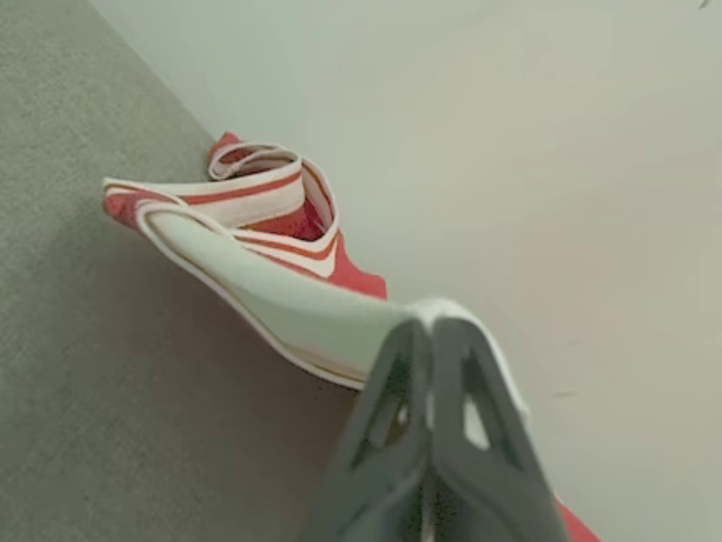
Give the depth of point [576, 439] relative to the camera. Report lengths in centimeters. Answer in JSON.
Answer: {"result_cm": 62.0}
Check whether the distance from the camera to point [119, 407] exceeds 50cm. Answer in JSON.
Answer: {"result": false}
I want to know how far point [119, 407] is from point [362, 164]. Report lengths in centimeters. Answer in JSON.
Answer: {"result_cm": 34.5}
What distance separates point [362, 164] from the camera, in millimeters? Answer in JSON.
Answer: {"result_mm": 570}
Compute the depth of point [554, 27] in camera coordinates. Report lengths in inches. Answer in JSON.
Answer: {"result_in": 20.8}
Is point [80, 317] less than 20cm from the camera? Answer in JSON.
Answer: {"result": false}
